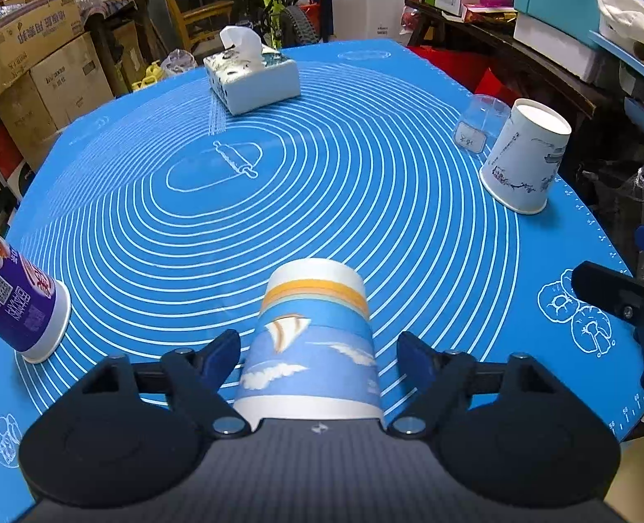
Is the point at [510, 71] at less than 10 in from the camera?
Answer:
No.
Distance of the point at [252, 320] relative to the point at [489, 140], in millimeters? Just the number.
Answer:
255
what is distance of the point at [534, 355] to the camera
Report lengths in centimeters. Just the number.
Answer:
15.3
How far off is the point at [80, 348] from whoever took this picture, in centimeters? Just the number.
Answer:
17.2
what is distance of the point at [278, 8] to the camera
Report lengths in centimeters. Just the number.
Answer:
81.3
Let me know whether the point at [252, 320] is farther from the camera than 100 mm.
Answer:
Yes.
